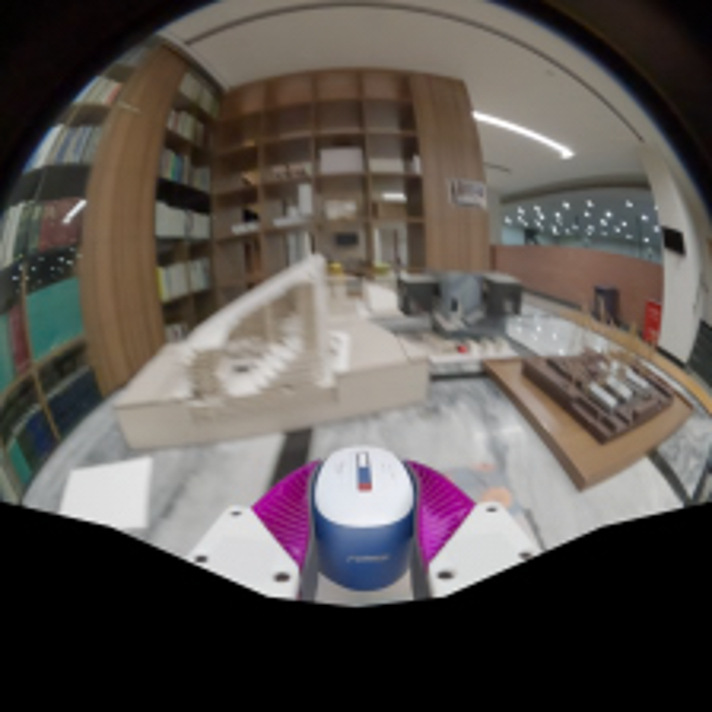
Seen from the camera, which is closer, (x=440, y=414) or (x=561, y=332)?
(x=440, y=414)

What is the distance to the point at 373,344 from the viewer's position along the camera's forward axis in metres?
0.526

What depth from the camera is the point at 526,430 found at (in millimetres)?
375

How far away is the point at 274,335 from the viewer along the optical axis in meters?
0.480

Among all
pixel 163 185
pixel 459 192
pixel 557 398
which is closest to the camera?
pixel 557 398

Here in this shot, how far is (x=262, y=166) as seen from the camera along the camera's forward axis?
2.306m

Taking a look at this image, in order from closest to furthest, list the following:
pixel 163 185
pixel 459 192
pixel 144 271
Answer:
pixel 144 271 < pixel 163 185 < pixel 459 192

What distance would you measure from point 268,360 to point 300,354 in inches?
2.91

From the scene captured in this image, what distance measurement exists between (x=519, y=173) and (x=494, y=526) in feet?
24.477

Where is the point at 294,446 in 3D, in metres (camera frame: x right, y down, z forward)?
(-0.091, 0.132, 0.382)

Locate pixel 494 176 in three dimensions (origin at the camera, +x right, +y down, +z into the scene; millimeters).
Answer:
(3500, -4552, 5299)

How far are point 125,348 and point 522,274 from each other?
6.888m

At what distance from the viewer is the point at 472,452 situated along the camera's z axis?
347 mm

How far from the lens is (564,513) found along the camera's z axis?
20.6 centimetres

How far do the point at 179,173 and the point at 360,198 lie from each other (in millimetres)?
2285

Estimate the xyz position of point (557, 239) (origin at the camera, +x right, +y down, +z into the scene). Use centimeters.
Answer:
(590.0, -338.5, 597.6)

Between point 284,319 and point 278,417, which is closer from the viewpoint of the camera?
point 278,417

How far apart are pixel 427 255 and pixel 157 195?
266.1 centimetres

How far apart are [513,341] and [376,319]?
1.740ft

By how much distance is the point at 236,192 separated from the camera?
8.006 ft

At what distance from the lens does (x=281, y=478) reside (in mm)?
318

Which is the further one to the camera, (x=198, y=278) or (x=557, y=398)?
(x=198, y=278)

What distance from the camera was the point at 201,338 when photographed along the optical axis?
1.183 ft
